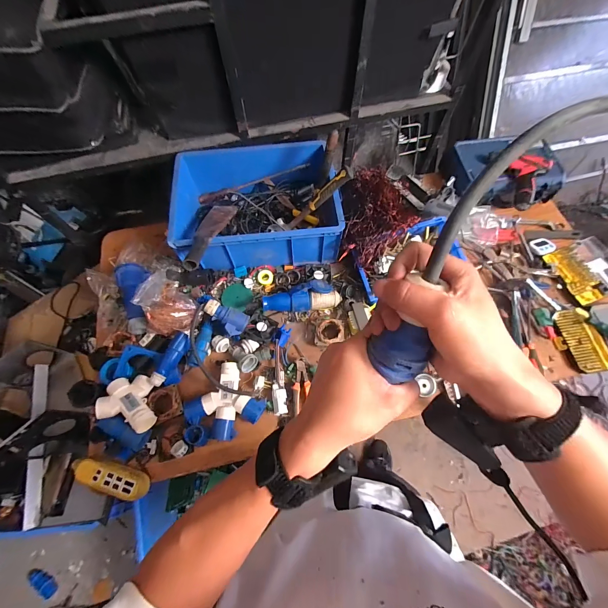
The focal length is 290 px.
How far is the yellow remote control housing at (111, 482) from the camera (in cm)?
69.0
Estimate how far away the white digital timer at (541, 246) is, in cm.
95.6
